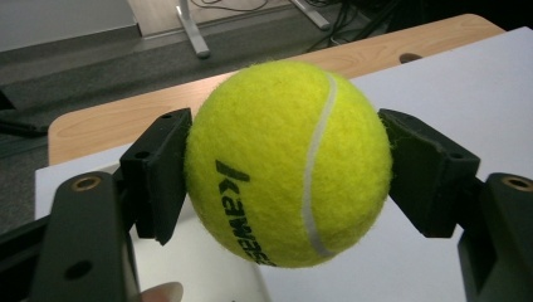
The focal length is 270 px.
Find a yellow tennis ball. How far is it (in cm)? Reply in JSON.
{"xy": [289, 160], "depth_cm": 7.0}
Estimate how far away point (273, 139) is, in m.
0.070
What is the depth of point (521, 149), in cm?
33.2
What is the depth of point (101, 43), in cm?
144.3
